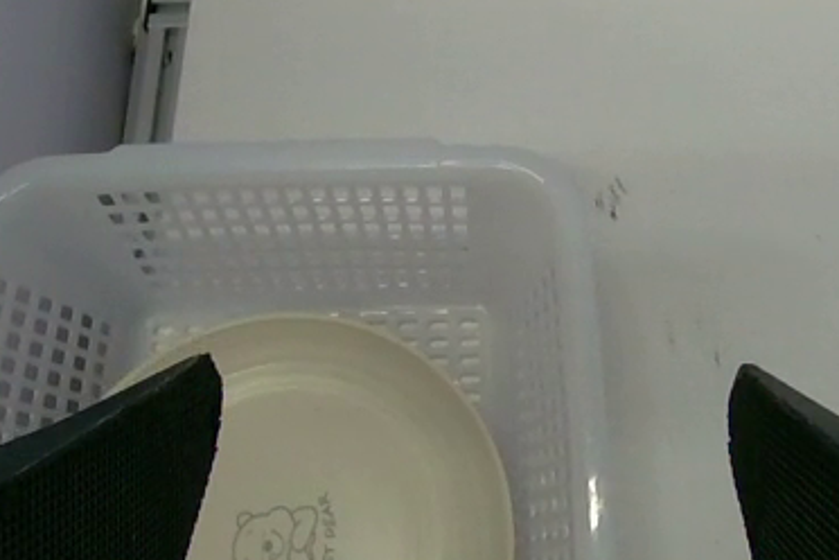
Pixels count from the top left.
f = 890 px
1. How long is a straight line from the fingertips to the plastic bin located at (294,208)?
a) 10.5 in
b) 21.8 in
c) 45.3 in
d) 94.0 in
a)
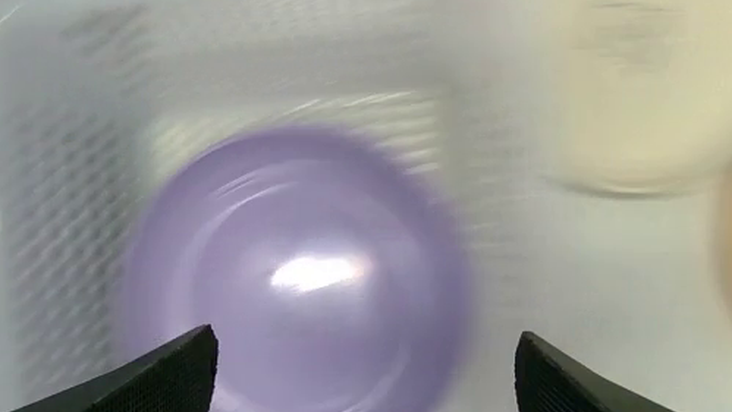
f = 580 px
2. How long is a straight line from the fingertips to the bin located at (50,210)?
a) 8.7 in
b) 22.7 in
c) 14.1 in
a)
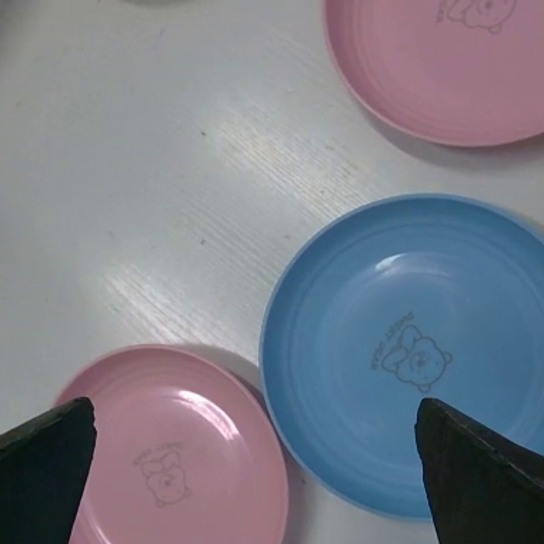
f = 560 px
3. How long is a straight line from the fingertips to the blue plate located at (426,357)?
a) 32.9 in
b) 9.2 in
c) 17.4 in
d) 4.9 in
b)
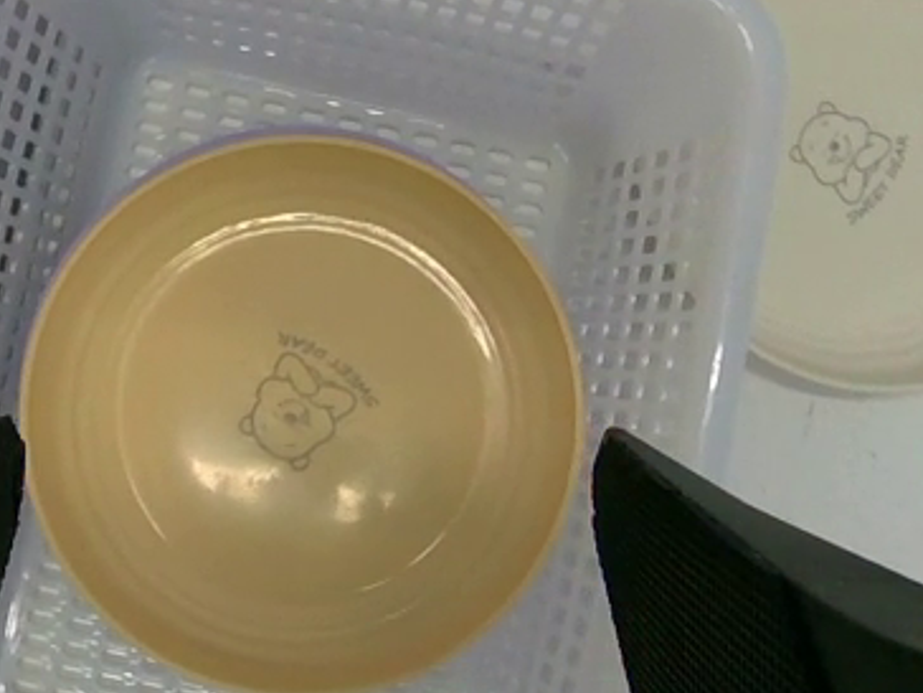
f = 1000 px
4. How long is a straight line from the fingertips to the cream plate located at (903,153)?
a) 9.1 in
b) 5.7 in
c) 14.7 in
c)
